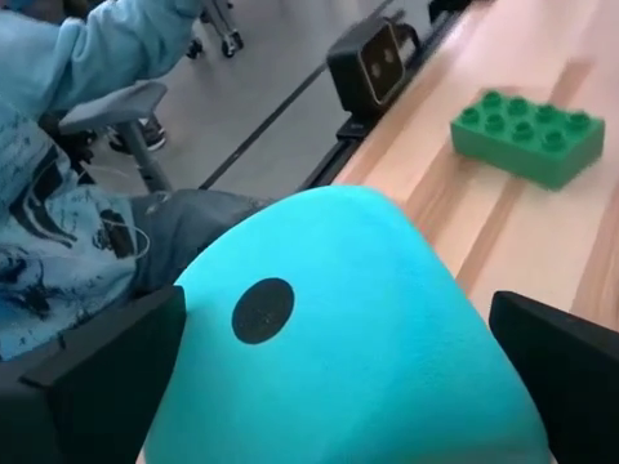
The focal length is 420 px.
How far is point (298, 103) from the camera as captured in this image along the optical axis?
2383 millimetres

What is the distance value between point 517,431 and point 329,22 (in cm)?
340.6

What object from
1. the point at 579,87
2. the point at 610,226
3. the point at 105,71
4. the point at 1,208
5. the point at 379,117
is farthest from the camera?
the point at 105,71

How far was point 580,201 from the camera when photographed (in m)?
0.189

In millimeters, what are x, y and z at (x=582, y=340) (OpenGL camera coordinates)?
(50, -20, -78)

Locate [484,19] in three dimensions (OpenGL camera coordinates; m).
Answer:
(0.141, 0.172, -0.340)

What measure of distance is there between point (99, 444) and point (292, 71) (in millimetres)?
2861

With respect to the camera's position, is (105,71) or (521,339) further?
(105,71)

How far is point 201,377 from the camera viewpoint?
94 mm

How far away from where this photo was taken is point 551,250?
0.581 ft

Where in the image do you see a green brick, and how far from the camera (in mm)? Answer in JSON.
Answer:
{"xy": [528, 133], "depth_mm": 199}

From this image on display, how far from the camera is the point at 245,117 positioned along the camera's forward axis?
2500 mm

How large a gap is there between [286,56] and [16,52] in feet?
8.373

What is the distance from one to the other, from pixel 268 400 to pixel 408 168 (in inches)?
7.54

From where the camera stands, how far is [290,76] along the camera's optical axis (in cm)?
267.9

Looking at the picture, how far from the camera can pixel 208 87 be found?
3.106m

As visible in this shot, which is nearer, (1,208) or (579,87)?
(579,87)

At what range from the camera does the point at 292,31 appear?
3259 millimetres
